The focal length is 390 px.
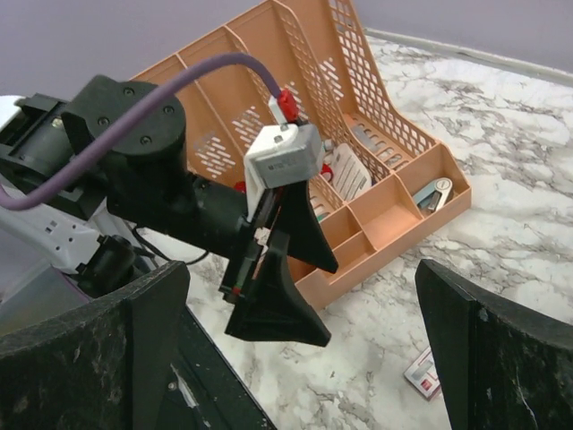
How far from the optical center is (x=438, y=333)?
11.9cm

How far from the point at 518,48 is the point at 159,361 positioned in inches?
32.41

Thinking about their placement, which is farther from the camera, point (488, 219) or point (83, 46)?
point (83, 46)

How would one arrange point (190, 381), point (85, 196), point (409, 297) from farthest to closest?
point (190, 381) → point (409, 297) → point (85, 196)

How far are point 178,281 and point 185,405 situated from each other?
472 millimetres

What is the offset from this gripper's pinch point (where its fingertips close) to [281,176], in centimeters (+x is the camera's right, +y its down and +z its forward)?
(-1.0, -4.6, 11.6)

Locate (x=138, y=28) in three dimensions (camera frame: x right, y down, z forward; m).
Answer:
(-0.279, -0.353, 0.757)

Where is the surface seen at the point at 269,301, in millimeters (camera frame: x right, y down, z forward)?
(-12, 65, 292)

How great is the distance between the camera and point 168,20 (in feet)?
2.56

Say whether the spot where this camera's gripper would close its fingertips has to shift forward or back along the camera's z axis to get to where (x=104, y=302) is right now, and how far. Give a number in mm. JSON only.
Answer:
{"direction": "back", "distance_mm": 44}

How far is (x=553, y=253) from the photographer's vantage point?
470mm

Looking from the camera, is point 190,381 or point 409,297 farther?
point 190,381

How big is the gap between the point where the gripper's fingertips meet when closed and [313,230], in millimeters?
225

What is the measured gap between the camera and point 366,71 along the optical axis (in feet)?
2.02

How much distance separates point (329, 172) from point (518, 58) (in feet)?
1.43

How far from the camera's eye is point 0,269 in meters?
0.82

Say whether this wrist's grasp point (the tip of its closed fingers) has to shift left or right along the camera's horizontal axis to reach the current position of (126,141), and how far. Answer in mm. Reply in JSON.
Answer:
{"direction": "left", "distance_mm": 101}

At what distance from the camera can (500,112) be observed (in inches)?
25.28

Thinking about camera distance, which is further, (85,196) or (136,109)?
(85,196)

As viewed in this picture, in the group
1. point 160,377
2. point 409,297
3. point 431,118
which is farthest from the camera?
point 431,118

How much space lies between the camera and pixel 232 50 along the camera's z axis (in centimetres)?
59.2

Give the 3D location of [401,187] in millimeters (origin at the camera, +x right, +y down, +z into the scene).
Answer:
(162, -38, 533)

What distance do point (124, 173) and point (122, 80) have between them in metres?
0.62

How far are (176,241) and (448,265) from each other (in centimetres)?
48.1

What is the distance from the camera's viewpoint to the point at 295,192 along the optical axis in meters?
0.35

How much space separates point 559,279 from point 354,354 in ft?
0.89

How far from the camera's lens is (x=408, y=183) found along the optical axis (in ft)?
1.83
